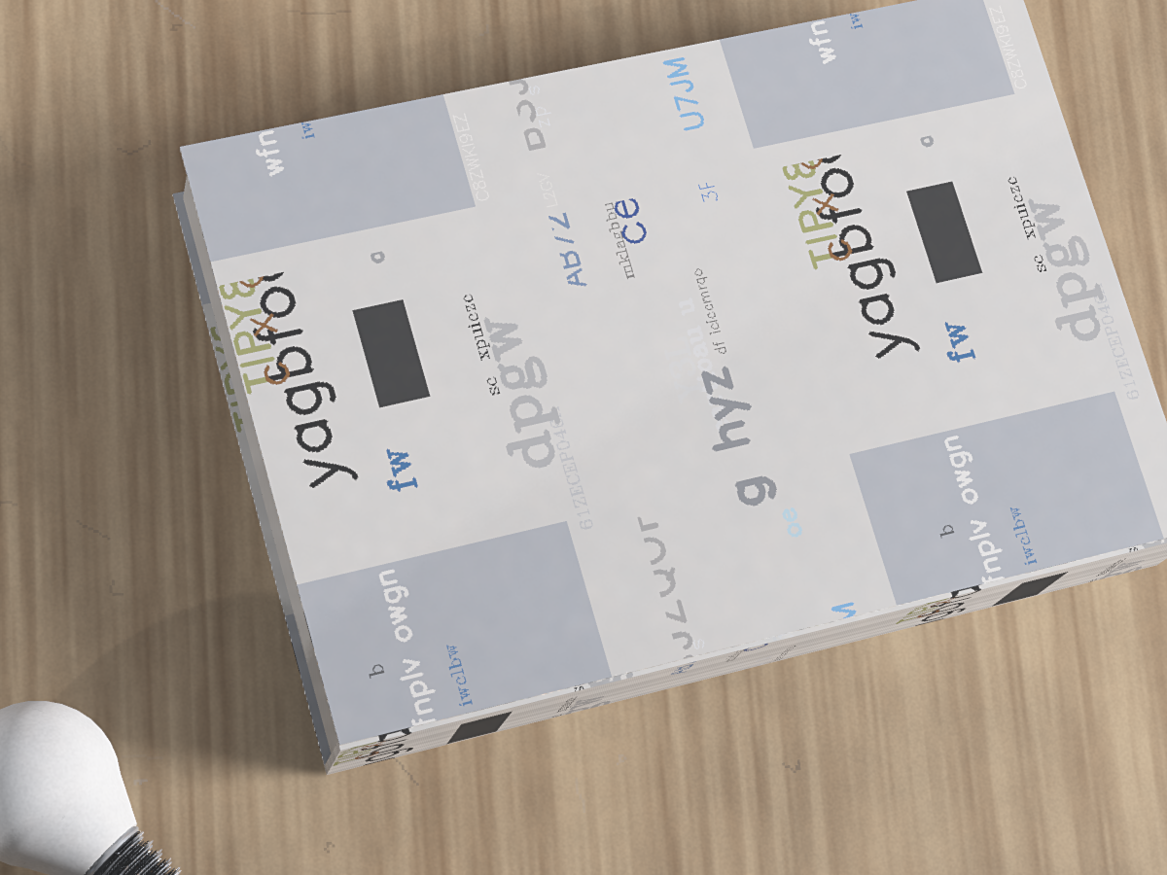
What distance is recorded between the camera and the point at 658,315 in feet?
2.249

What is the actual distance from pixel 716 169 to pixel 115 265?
5.40 inches

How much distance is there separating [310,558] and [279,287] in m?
0.061

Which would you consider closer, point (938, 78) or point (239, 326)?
point (239, 326)

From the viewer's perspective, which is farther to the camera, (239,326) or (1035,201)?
(1035,201)

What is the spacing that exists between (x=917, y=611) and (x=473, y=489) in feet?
0.340

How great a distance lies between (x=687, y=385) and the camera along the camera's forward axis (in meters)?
0.682

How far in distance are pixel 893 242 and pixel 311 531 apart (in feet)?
0.491

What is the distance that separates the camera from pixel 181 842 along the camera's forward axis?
66.4 cm

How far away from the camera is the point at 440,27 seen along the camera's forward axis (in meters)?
0.728

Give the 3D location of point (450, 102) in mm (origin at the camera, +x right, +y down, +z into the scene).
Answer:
(-30, -75, 691)

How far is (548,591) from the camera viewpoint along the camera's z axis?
66.3 cm

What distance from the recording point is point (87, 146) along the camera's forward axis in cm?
70.4

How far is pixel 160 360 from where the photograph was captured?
2.274 ft

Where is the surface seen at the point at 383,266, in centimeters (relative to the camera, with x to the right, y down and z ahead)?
(-4.4, -3.7, 67.7)

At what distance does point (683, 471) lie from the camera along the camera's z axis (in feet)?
2.218

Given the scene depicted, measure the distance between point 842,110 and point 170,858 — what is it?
0.745 ft

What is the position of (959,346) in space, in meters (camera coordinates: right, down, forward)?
(0.085, -0.020, 0.696)

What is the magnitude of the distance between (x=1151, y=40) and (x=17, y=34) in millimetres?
275

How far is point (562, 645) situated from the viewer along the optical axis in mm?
660
